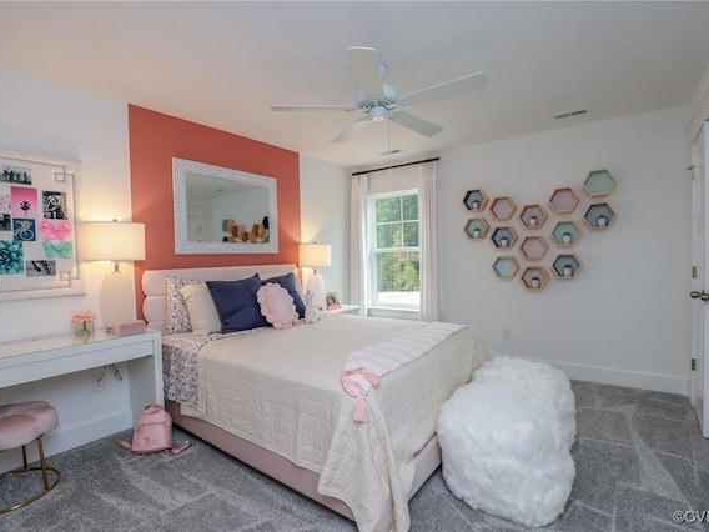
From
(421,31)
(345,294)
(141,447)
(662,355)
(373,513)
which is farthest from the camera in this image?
(345,294)

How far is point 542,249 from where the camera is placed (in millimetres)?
3906

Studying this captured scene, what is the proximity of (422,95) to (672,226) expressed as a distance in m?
2.79

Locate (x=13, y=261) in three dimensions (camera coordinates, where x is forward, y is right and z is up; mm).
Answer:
(2368, -2180, 28)

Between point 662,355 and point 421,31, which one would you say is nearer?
point 421,31

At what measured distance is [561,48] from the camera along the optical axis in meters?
2.27

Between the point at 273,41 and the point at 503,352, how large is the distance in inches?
146

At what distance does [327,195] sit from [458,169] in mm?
1671

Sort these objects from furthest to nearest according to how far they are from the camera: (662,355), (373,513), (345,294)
1. (345,294)
2. (662,355)
3. (373,513)

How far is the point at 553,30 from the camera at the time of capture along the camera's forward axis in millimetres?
2094

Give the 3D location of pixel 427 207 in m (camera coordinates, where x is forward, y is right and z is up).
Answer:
(4.57, 0.89, 0.71)

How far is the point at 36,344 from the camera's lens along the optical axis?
2.30 metres

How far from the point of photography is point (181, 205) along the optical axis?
3.30 m

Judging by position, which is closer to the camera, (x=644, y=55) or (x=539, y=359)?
(x=644, y=55)

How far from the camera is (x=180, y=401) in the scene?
2.61 meters

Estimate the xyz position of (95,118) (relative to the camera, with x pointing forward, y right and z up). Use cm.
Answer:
(277, -193, 110)

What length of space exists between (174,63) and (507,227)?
3.42m

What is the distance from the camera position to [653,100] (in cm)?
311

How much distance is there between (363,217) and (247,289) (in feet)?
7.71

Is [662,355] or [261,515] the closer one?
[261,515]

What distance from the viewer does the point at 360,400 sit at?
1725mm

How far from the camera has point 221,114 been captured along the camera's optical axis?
3.21 meters

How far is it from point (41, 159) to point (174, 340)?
4.91ft
